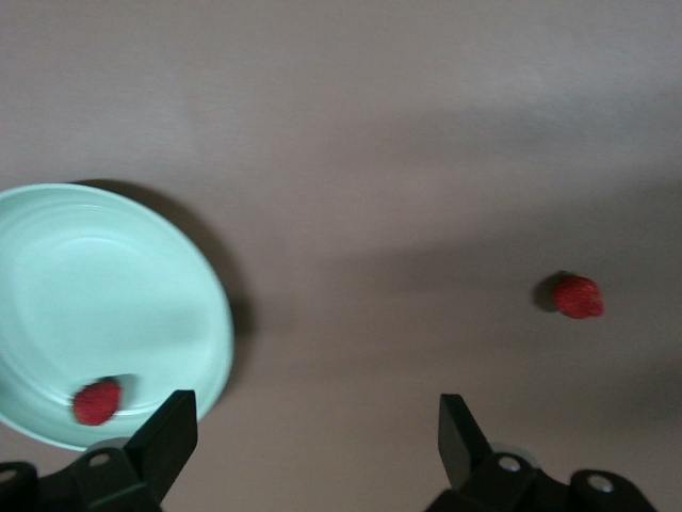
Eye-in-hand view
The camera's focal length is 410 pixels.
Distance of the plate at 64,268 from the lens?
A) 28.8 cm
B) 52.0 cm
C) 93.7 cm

A)

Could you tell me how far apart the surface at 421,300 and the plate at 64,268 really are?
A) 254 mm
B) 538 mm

A)

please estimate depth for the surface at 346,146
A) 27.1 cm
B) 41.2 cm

A)

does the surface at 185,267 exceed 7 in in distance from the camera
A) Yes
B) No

A)

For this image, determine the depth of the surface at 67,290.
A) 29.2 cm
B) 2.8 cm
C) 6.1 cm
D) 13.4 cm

A)

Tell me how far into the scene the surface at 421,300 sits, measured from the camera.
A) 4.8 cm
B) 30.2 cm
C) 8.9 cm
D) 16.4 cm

B)

